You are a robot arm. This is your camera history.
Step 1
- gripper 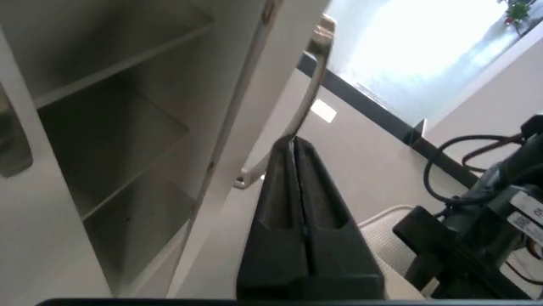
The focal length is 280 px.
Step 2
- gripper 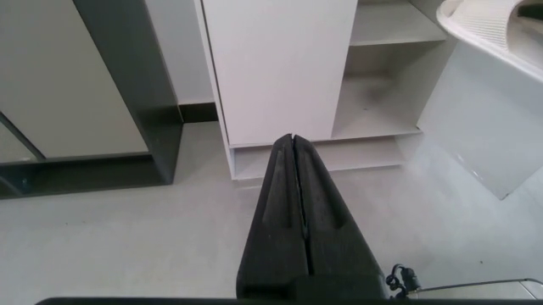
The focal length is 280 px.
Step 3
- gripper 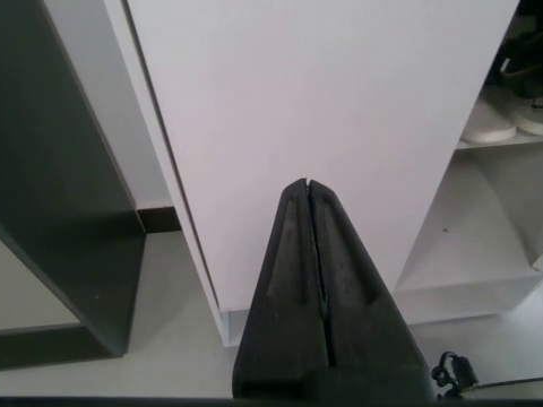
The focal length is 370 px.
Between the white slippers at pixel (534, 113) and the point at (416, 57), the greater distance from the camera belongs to the white slippers at pixel (534, 113).
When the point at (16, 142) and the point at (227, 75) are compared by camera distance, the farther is the point at (16, 142).
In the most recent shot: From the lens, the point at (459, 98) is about 31.4 cm away.
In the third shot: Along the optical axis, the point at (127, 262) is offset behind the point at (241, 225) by 27.7 cm.
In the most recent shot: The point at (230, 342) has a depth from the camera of 62.2 cm.
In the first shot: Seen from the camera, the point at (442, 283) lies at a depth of 22.3 cm.
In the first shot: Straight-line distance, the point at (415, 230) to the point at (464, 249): 4.2 cm.
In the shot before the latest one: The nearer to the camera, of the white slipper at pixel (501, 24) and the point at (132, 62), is the white slipper at pixel (501, 24).
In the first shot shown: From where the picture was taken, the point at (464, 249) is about 22.7 cm away.
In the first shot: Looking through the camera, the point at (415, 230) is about 26.1 cm away.
